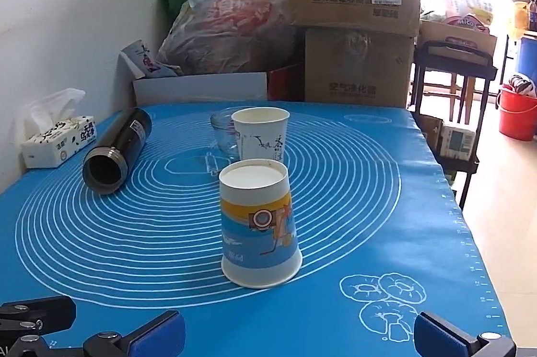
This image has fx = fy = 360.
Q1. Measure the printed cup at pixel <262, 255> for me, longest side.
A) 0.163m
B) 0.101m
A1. B) 0.101m

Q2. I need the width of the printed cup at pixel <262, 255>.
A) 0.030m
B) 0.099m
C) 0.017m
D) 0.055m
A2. D) 0.055m

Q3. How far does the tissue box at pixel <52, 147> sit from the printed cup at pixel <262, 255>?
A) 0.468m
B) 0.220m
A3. A) 0.468m

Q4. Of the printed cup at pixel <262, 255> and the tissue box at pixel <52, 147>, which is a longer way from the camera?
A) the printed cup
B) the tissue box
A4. B) the tissue box

